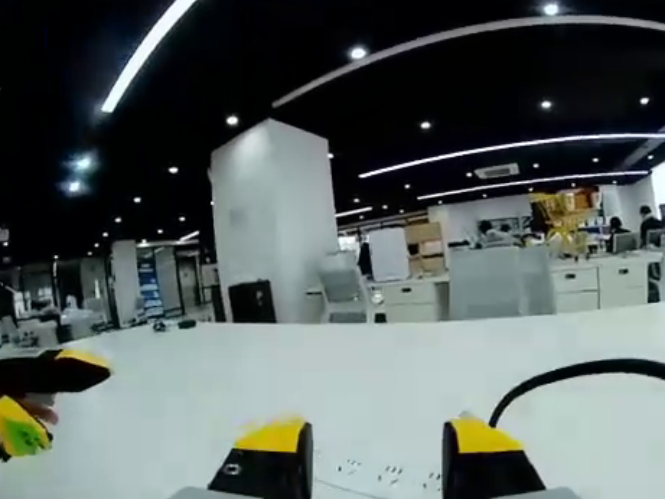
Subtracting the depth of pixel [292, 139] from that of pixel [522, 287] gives -85.6 in.
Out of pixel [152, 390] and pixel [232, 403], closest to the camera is pixel [232, 403].
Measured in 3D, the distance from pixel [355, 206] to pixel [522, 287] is 191.1 in.
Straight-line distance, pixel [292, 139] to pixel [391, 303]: 83.2 in.
